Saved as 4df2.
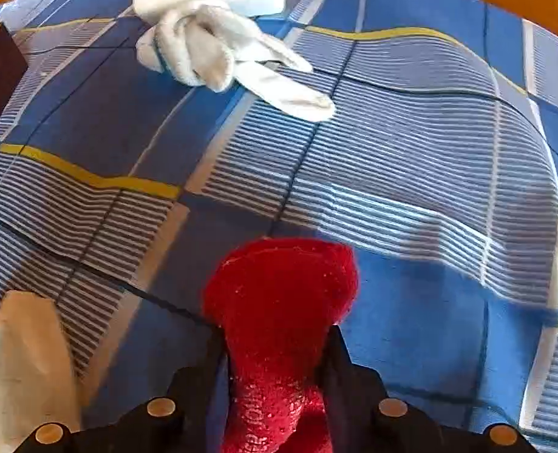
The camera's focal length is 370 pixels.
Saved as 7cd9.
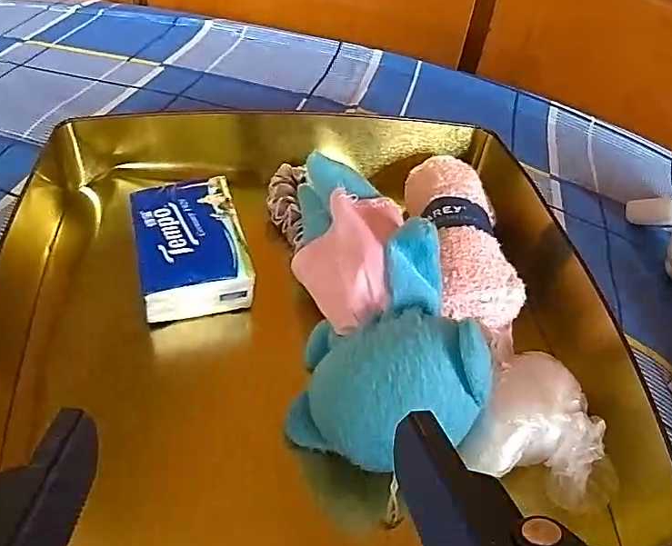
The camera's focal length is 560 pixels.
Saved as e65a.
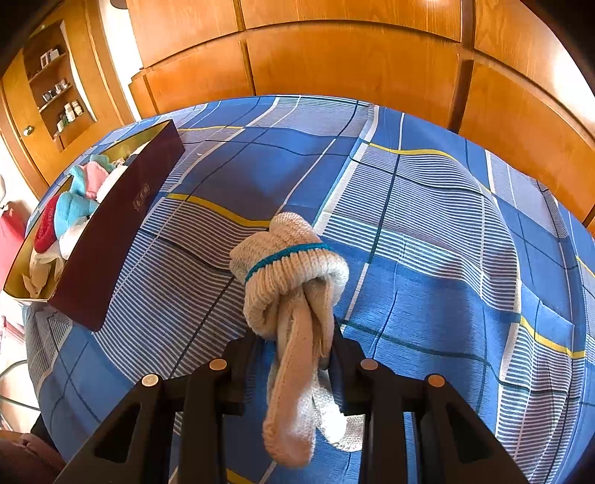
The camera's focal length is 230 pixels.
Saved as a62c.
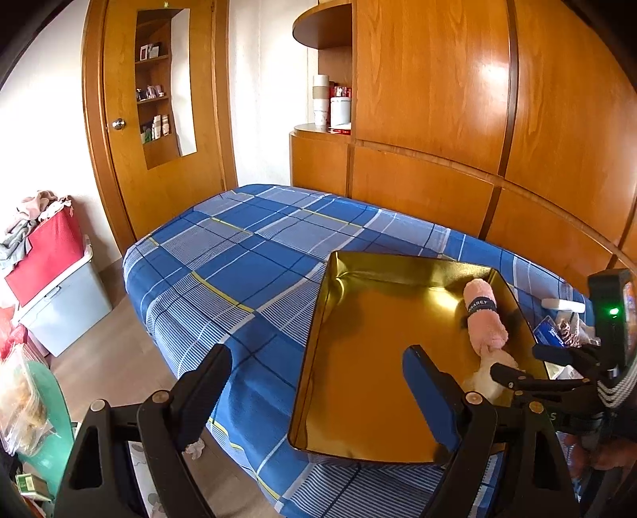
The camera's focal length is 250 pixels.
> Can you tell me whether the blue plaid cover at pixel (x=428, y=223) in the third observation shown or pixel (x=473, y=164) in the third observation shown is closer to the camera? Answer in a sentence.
Between the blue plaid cover at pixel (x=428, y=223) in the third observation shown and pixel (x=473, y=164) in the third observation shown, the one that comes first in depth is the blue plaid cover at pixel (x=428, y=223) in the third observation shown.
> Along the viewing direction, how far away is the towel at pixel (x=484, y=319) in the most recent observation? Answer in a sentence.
The towel at pixel (x=484, y=319) in the most recent observation sits 250 mm from the camera.
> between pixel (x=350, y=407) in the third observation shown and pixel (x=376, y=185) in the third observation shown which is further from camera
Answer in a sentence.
In terms of distance to the camera, between pixel (x=350, y=407) in the third observation shown and pixel (x=376, y=185) in the third observation shown the larger belongs to pixel (x=376, y=185) in the third observation shown.
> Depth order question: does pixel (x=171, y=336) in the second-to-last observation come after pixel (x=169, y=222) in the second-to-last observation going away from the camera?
no
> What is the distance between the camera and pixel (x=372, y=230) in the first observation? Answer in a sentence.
Along the camera's viewing axis, pixel (x=372, y=230) in the first observation is 151 mm out.
